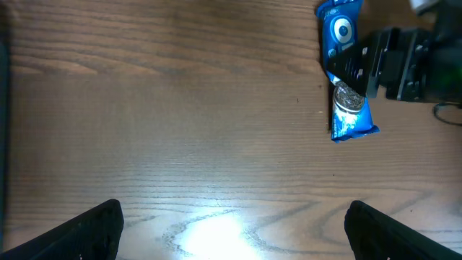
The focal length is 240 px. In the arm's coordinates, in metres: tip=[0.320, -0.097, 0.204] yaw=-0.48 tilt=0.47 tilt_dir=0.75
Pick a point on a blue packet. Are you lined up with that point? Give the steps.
Blue packet: pixel (337, 11)
Going straight down, the gripper lands at: (204, 153)
Offset right in the image ≈ 0.160 m
Offset up in the image ≈ 0.180 m
Image right, in the arm's axes = (cos(yaw), sin(yaw)) = (cos(-0.48), sin(-0.48)) = (0.887, -0.462)
Image up, in the arm's axes = (-sin(yaw), cos(yaw)) = (0.462, 0.887)
Move = offset right × image right + offset up × image up = 0.160 × (0.887, -0.462) + 0.180 × (0.462, 0.887) = (0.225, 0.086) m
Target = tip + move = (0.320, -0.097) + (0.225, 0.086) = (0.545, -0.011) m
Length of the move = √(0.225² + 0.086²) = 0.241 m
Lined up (within 0.02 m)? 0.241 ≥ 0.02, so no
